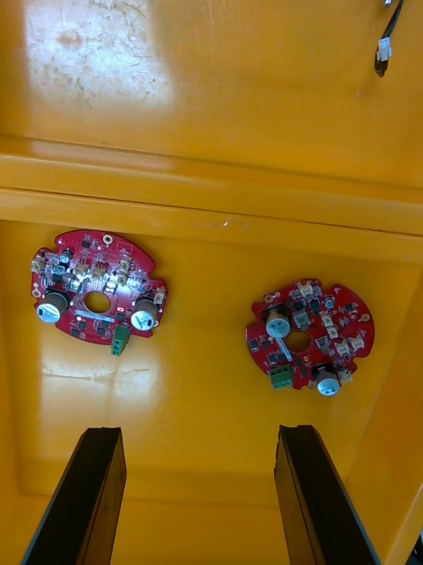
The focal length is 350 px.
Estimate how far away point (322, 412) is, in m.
0.290
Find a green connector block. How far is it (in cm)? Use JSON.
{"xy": [121, 336], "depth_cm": 24.6}
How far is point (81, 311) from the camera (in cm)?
24.6
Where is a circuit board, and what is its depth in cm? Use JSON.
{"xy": [337, 327], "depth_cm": 24.7}
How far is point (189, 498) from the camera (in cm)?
32.4
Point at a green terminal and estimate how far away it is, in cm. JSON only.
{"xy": [279, 377], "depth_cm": 26.1}
